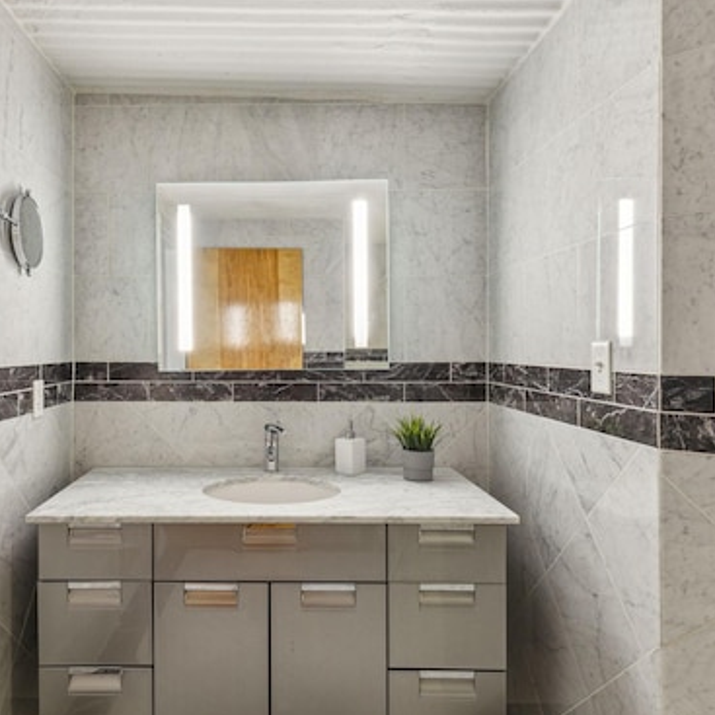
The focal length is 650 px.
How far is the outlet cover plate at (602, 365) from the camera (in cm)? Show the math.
Edge pixels: (601, 340), (601, 395)
True size ≈ 14.0 cm
Size in the image = 395 − 340 = 55 px
Distance from the camera = focal length × true size / size in the image = 650 × 14.0 / 55 = 165.5 cm
